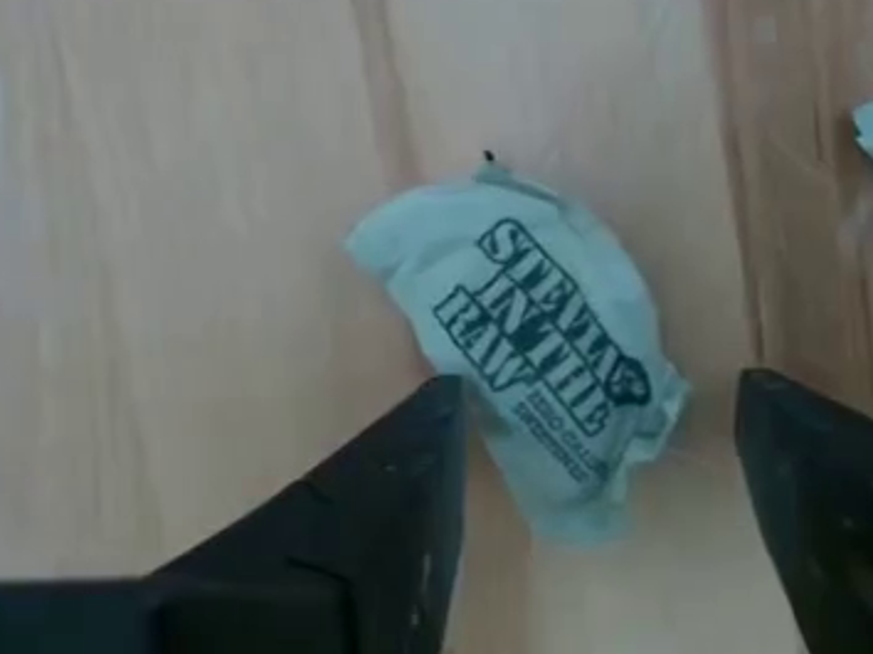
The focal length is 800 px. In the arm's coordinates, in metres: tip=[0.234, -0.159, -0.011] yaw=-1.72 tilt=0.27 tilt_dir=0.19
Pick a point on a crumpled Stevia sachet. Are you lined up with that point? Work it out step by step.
Crumpled Stevia sachet: at (531, 341)
Where the gripper would land: (598, 397)
Gap right in the image ≈ -0.008 m
Gap up in the image ≈ 0.009 m
Image right, in the arm's axes = (cos(yaw), sin(yaw)) = (cos(-1.72), sin(-1.72)) = (-0.149, -0.989)
Image up, in the arm's axes = (-sin(yaw), cos(yaw)) = (0.989, -0.149)
Move = gap right * image right + gap up * image up = -0.008 * (-0.149, -0.989) + 0.009 * (0.989, -0.149) = (0.010, 0.007) m
Goal = tip + move = (0.234, -0.159) + (0.010, 0.007) = (0.244, -0.152) m
Distance to move = sqrt(0.010^2 + 0.007^2) = 0.012 m
Lined up (within 0.02 m)? 0.012 < 0.02, so yes
